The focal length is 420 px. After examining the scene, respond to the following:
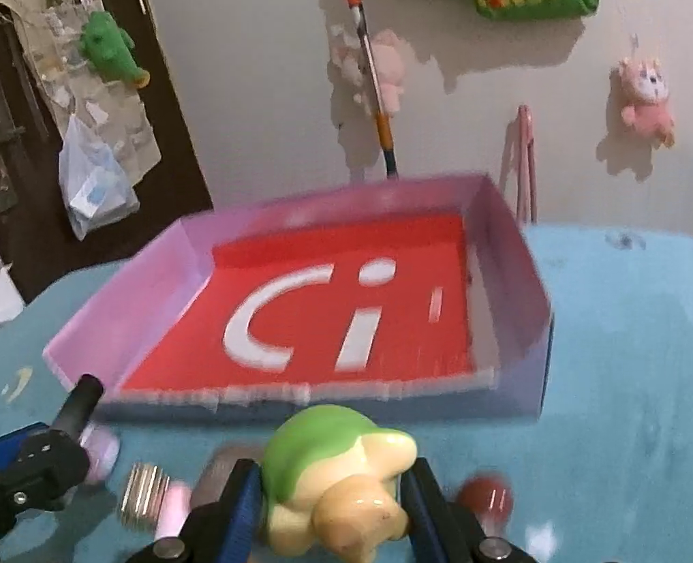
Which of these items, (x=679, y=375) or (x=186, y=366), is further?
(x=186, y=366)

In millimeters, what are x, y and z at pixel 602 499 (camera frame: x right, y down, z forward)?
(120, 93, 146)

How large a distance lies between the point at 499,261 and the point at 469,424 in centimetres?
14.9

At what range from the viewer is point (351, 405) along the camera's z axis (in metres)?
0.198

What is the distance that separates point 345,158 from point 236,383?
109.7cm

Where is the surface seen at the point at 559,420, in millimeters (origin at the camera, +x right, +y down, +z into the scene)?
(114, 69, 192)

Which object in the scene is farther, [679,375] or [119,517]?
[679,375]

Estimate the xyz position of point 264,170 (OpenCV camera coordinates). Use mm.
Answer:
(-267, -381, 1355)

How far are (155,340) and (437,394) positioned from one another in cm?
26.4

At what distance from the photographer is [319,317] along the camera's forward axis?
1.055ft

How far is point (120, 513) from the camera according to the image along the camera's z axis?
17.3 cm

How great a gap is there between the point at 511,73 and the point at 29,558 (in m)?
1.293

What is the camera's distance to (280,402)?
201 millimetres

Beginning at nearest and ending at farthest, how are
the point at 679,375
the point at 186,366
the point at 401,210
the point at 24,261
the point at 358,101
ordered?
1. the point at 679,375
2. the point at 186,366
3. the point at 401,210
4. the point at 24,261
5. the point at 358,101

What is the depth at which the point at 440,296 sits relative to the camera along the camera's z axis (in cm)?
31.0

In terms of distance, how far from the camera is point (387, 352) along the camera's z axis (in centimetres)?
26.7

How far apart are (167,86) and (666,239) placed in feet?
4.634

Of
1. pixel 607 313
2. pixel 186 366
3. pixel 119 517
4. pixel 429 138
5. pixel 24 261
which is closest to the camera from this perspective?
pixel 119 517

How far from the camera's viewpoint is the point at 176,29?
113.1 centimetres

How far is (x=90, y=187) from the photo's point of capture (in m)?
0.850

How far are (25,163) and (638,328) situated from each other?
1127 mm

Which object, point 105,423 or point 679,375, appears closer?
point 679,375

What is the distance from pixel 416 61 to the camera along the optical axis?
41.12 inches
